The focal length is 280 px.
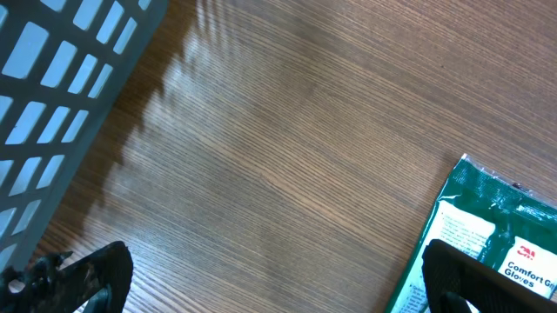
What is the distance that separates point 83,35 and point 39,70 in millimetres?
32

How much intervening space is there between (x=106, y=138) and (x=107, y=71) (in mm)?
72

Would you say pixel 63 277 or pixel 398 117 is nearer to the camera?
pixel 63 277

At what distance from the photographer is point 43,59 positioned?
0.141 meters

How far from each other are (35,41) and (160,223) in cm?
16.6

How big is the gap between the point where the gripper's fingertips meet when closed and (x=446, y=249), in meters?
0.052

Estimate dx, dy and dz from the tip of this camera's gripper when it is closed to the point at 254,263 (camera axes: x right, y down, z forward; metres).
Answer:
(-0.022, 0.062, 0.158)

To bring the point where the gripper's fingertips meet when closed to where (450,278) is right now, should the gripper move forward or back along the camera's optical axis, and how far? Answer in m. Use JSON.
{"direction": "back", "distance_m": 0.017}

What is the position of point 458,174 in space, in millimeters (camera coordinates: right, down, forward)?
(162, 15, 254)

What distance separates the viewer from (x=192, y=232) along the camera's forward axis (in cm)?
25.2

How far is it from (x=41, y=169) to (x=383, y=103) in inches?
10.50

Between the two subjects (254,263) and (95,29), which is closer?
(95,29)

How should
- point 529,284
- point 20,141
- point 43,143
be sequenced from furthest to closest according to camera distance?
1. point 529,284
2. point 43,143
3. point 20,141

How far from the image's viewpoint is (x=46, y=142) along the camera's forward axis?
0.177 meters

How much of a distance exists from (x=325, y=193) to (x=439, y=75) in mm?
150

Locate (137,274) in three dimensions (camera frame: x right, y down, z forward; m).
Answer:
(-0.128, 0.105, 0.251)

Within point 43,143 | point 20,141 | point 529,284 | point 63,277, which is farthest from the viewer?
point 529,284

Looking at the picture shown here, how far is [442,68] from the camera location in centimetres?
25.5

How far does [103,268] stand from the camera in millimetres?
79

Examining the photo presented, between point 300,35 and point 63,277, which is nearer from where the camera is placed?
point 63,277

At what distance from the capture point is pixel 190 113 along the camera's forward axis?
0.252 m

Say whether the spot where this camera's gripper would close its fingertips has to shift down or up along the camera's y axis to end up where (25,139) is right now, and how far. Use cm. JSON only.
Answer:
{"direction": "up", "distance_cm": 4.4}

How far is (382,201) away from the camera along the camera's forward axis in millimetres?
254

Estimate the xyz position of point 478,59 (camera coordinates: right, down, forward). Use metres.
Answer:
(0.182, -0.090, 0.256)

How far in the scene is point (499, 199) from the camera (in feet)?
0.822

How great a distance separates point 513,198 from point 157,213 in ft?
1.048

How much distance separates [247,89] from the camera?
0.252 metres
